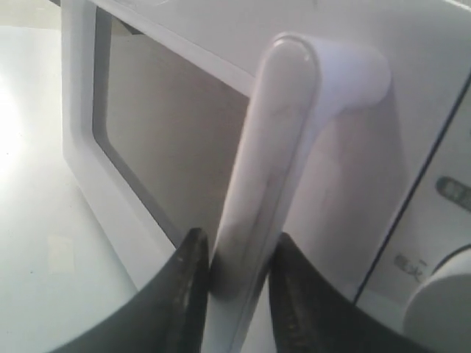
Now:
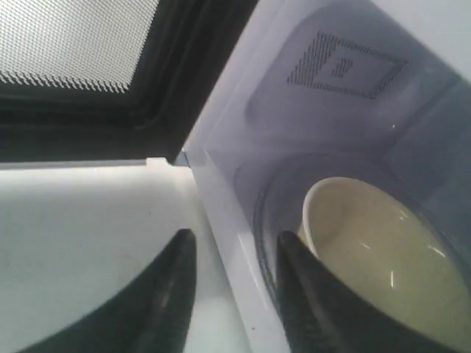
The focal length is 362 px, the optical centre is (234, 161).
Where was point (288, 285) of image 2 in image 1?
on the gripper
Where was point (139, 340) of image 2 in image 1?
on the gripper
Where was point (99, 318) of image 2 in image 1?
on the gripper
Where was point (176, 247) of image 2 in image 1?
on the gripper
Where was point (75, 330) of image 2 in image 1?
on the gripper
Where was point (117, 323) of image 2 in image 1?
on the gripper
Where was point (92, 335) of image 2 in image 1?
on the gripper
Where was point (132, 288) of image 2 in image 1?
on the gripper
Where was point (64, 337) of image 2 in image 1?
on the gripper
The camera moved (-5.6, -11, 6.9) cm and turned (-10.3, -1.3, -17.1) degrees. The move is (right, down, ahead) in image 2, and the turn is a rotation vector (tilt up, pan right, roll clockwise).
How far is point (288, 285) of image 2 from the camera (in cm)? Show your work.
Same point in image 1: it moves with the camera, so can't triangulate
Estimated depth ~ 10.2 cm
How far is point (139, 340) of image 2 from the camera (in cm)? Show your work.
Same point in image 1: it moves with the camera, so can't triangulate
Estimated depth ~ 6.1 cm
